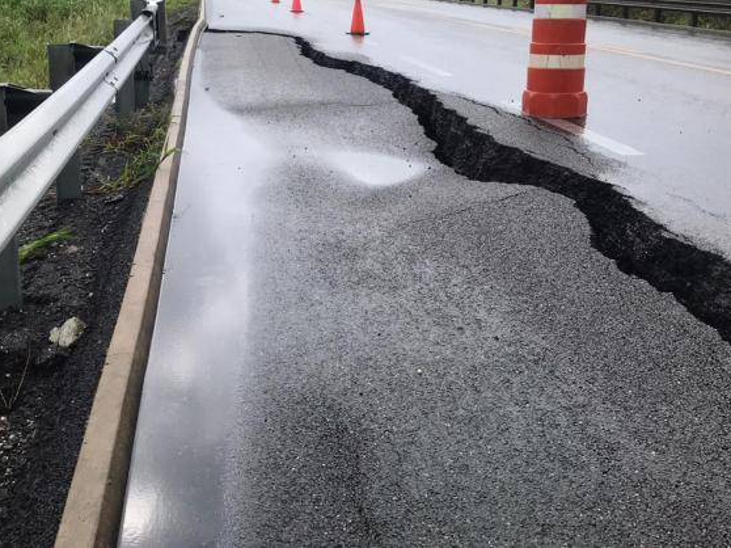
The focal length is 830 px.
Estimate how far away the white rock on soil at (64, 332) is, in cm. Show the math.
Edges: (50, 343), (84, 322)
Real size: about 14.8 cm
Size in pixels = sqrt((84 - 50)^2 + (343 - 322)^2) = 40 px
Depth = focal length * real size / size in pixels = 830 * 14.8 / 40 = 307.1 cm
